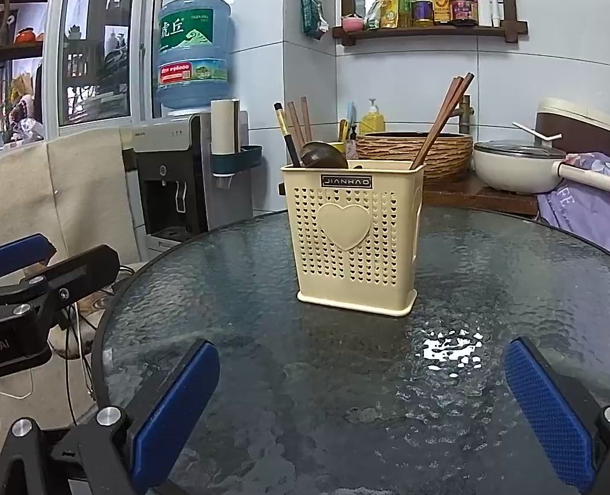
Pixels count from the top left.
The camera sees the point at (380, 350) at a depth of 0.321 m.
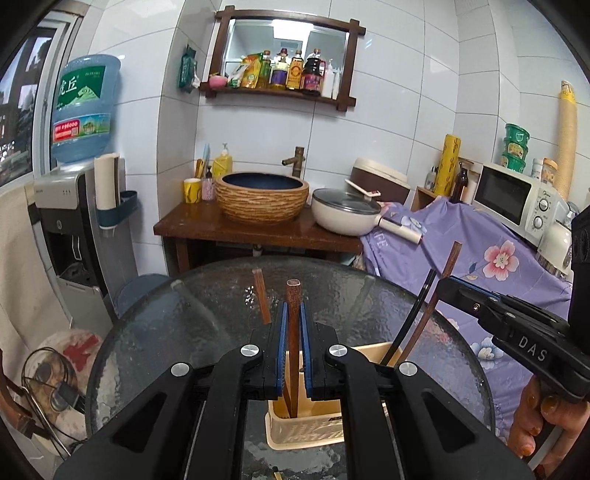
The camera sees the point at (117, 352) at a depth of 0.279 m.
